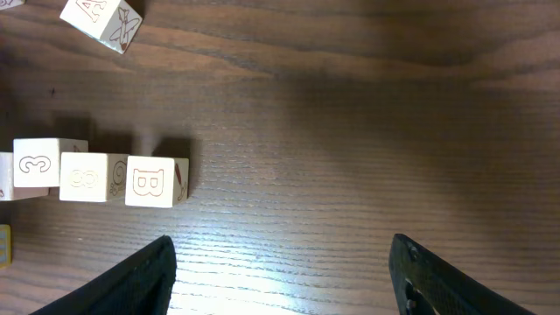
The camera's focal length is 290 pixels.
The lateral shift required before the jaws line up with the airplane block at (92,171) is 12 centimetres left.
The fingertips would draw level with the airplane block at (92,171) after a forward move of 8 centimetres.
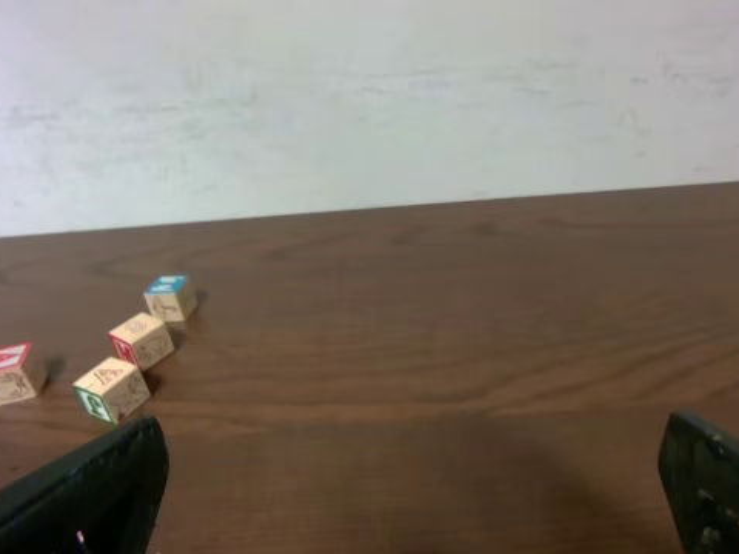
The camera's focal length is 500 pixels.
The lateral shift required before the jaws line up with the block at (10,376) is 28 centimetres left.
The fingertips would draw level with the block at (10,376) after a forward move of 21 centimetres.
